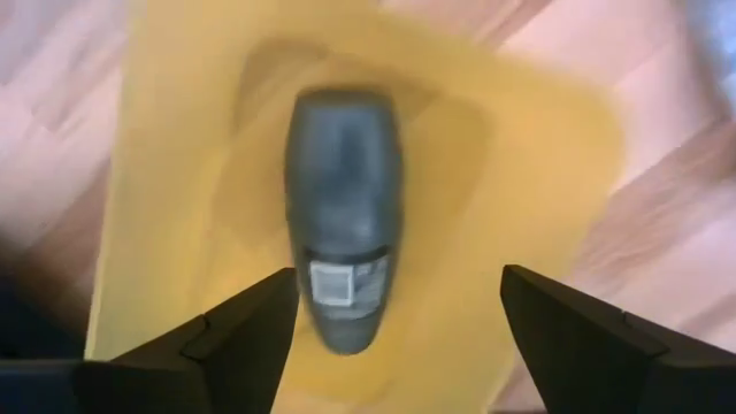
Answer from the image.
nearest to cam (pixel x=659, y=331|pixel x=660, y=204)	pixel x=659, y=331
pixel x=208, y=40 / pixel x=659, y=331 distance	0.168 metres
d(pixel x=660, y=204, pixel x=638, y=268)	0.034 metres
d(pixel x=60, y=147, pixel x=434, y=87)	0.160 metres
